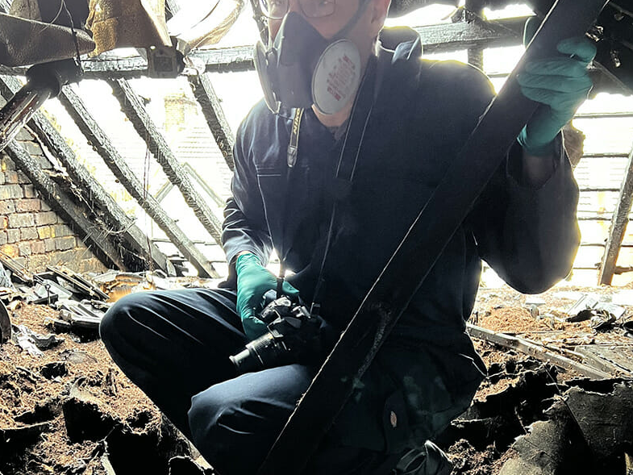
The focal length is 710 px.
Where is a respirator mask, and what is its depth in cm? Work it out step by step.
Position in the image: (309, 66)
Edges: (260, 82), (357, 50)
Apparent size = √((357 − 260)² + (82 − 50)²) = 102 px
True size ≈ 19.9 cm
Distance from the camera = focal length × true size ÷ apparent size = 710 × 19.9 ÷ 102 = 138.5 cm
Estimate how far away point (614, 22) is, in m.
1.745
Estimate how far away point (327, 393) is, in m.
1.137
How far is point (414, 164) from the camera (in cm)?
134.6
